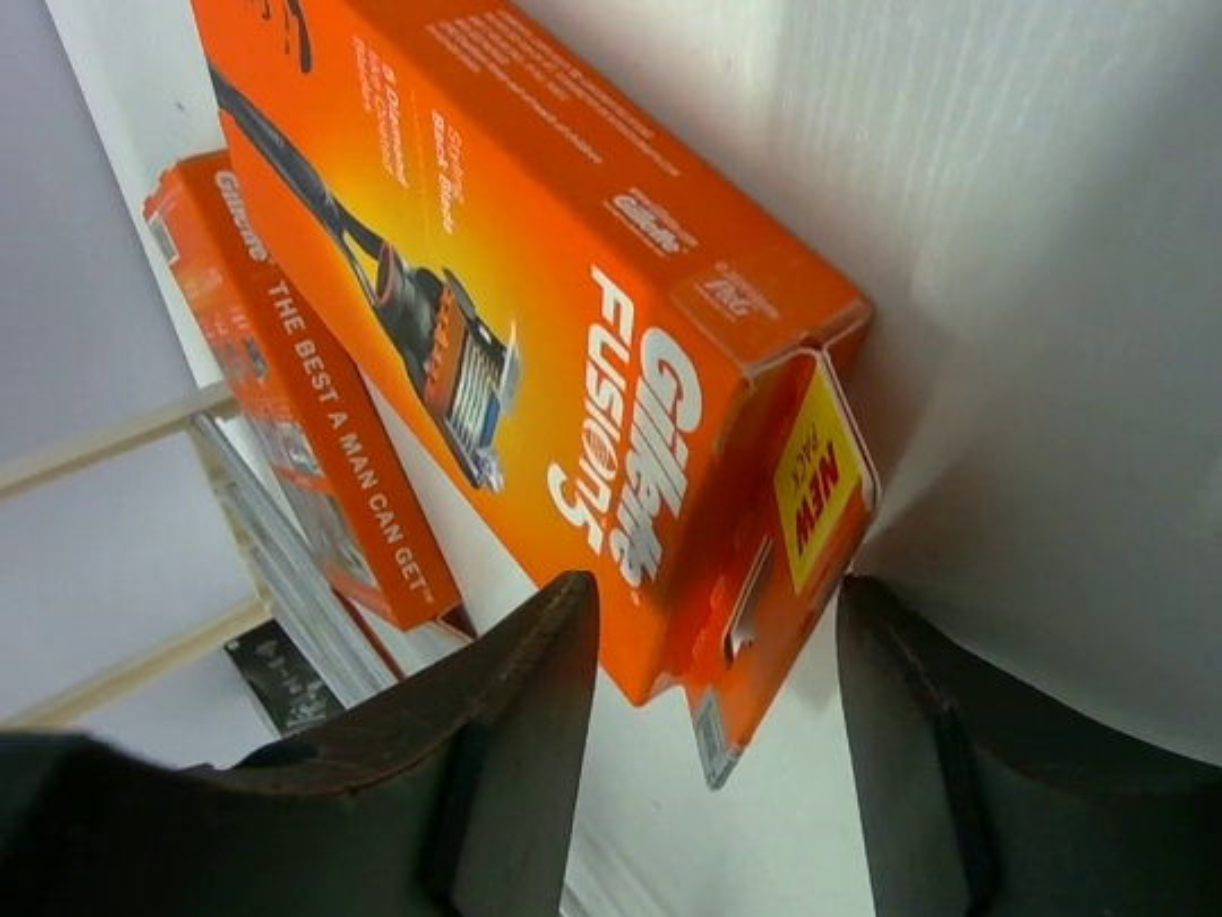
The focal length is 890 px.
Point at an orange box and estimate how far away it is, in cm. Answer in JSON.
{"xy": [295, 379], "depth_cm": 29.7}
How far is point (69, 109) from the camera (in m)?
0.463
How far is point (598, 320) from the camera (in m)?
0.127
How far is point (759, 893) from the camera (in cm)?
24.4
